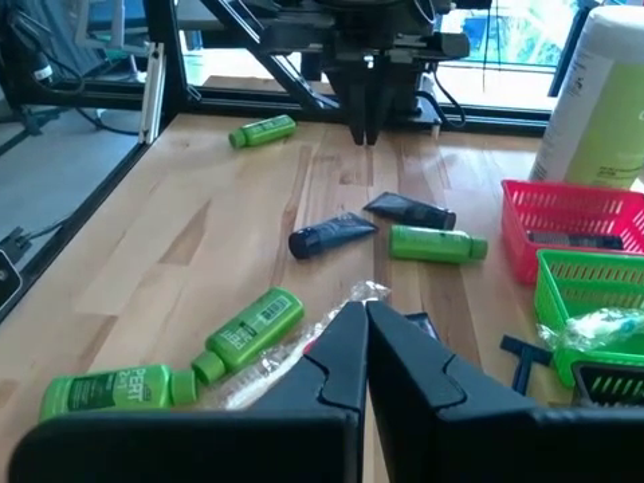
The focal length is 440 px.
**What's the distance from my viewpoint to the surface at (611, 368)?
A: 0.58 metres B: 0.07 metres C: 0.29 metres D: 0.14 metres**
C

**From this vantage point, how far off is the surface at (301, 432)?
A: 0.15 metres B: 0.03 metres C: 0.02 metres D: 0.07 metres**
B

**How far does the camera sit from the surface at (534, 24)?
A: 2.88 metres B: 10.43 metres C: 5.48 metres**
A

**Can you tell if the surface at (212, 435) is closer to the camera than the surface at (14, 191)?
A: Yes B: No**
A

**Which is at a greater distance from the camera, the surface at (307, 121) or the surface at (438, 454)?
A: the surface at (438, 454) B: the surface at (307, 121)**
B

